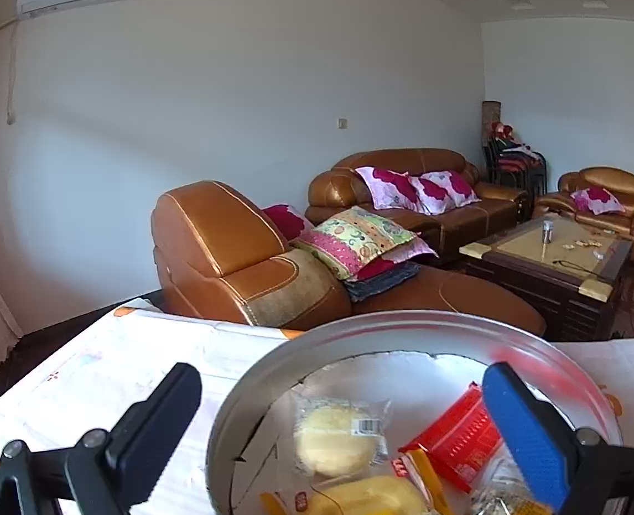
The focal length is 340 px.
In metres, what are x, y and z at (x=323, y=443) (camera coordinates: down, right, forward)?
(0.118, 0.003, 0.192)

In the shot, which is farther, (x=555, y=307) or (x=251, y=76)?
(x=251, y=76)

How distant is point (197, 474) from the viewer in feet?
0.69

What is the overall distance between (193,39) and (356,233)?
5.919 feet

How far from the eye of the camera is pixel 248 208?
119.8cm

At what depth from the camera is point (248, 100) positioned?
7.234 ft

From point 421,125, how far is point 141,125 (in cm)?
265.1

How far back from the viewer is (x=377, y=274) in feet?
4.29

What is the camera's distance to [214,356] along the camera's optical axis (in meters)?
0.36

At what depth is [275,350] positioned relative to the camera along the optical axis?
0.26 metres

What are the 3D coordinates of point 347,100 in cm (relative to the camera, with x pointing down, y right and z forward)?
(-134.0, 24.5, 267.3)

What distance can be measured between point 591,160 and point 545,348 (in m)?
4.17

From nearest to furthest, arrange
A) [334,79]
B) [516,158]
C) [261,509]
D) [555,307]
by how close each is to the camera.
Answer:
[261,509], [555,307], [334,79], [516,158]

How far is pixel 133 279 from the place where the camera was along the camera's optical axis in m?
2.05

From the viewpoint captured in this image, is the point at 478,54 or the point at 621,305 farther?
the point at 478,54

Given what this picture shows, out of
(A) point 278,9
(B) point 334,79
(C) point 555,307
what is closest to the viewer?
(C) point 555,307

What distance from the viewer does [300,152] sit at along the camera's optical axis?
8.352 ft

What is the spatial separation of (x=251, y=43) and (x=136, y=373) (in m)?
2.46

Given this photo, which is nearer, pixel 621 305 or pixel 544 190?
pixel 621 305

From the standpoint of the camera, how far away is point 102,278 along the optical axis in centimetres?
191.3

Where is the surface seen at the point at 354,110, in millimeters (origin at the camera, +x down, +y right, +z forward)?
(-1273, 313, 2734)

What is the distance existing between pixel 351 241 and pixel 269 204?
4.481 feet

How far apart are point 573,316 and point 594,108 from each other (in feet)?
10.80
